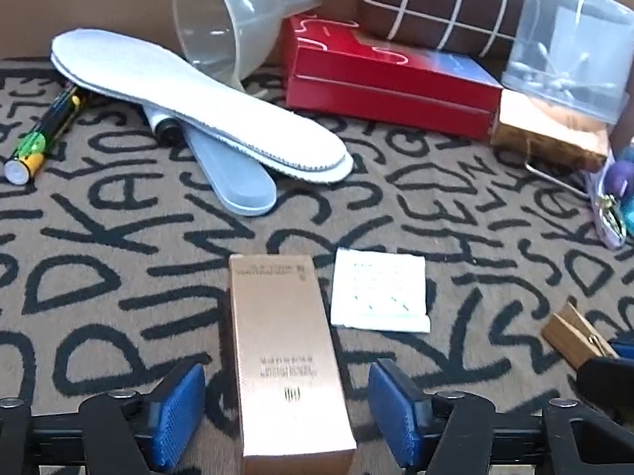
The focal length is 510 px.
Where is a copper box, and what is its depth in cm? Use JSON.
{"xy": [286, 367], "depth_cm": 14.6}
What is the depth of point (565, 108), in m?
0.305
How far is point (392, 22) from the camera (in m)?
0.328
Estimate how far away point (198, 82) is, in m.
0.311
